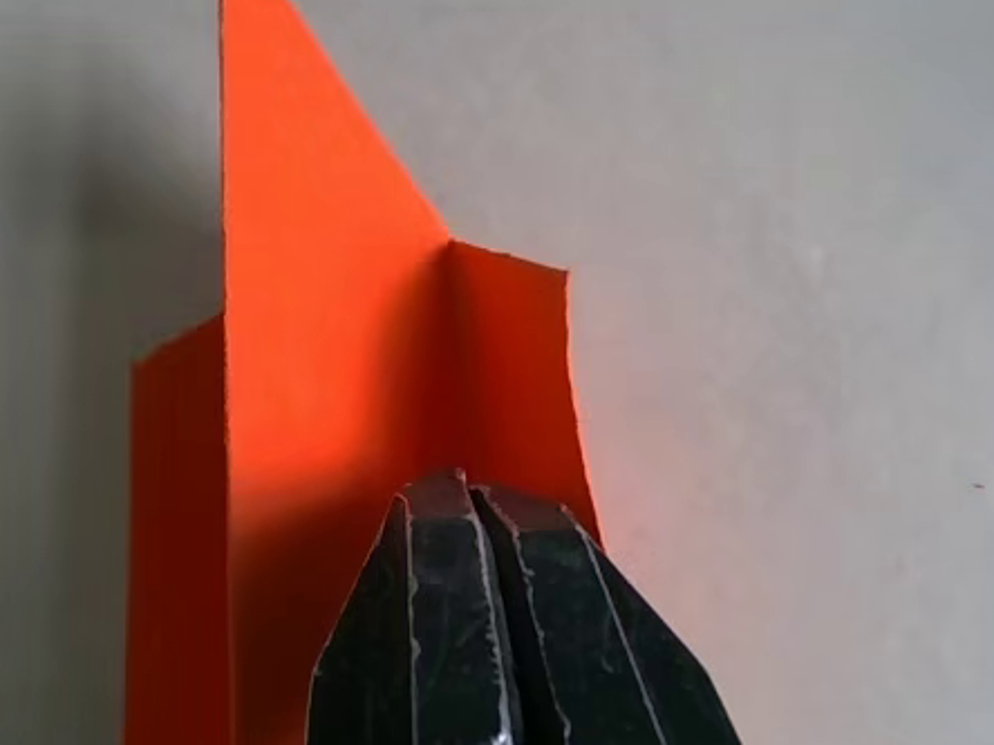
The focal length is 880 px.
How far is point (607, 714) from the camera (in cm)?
6.0
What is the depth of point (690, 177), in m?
0.180
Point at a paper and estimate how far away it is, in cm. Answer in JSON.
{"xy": [383, 350], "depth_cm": 12.1}
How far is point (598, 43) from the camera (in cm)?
19.5
